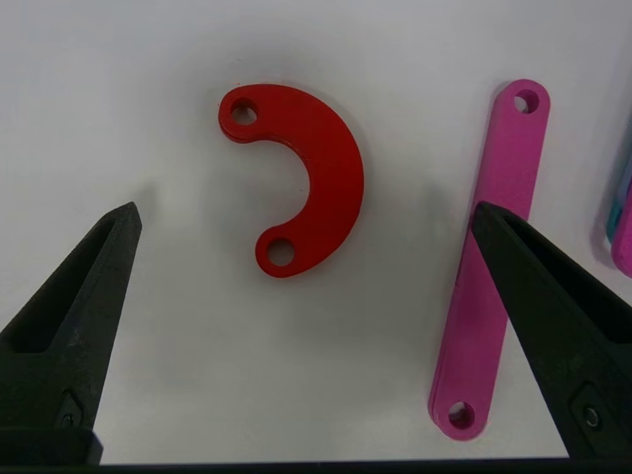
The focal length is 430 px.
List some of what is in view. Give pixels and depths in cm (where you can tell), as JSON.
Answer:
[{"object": "slanted pink strip", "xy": [486, 276]}, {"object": "red curve", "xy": [337, 180], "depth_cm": 15.2}]

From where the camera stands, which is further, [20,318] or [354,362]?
[354,362]

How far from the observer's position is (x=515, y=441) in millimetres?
156

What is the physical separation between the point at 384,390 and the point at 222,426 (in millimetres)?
58

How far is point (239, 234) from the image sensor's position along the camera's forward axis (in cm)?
15.1

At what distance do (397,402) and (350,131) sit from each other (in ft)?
0.319

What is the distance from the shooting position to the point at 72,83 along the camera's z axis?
0.489 feet

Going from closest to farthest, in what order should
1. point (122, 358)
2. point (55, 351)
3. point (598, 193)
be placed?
1. point (55, 351)
2. point (122, 358)
3. point (598, 193)

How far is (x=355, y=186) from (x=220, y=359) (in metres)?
0.078

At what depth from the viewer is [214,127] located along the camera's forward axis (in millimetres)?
153

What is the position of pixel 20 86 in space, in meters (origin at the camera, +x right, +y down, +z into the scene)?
(-0.110, -0.056, 0.147)

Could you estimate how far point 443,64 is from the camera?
0.165m

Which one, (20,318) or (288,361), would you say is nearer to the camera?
(20,318)

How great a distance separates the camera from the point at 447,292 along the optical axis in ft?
0.517

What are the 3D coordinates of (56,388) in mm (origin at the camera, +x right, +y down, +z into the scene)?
(-44, 26, 68)

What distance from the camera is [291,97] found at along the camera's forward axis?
0.152m

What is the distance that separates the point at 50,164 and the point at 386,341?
0.450ft

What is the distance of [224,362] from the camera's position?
0.147 m
